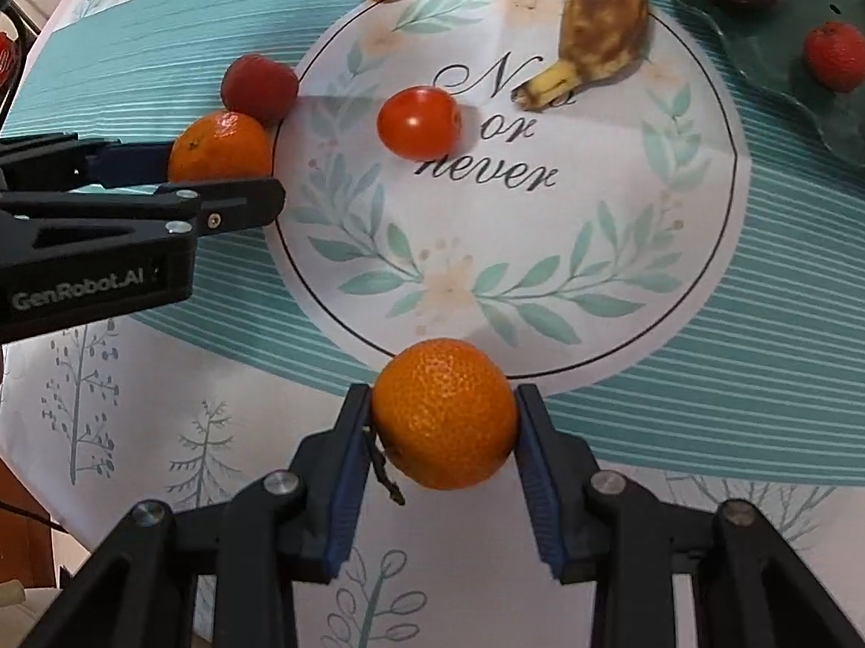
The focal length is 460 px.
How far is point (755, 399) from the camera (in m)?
0.128
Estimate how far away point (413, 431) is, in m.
0.103
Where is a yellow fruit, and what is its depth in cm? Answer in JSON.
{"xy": [442, 405], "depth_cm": 10.4}
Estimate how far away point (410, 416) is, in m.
0.104
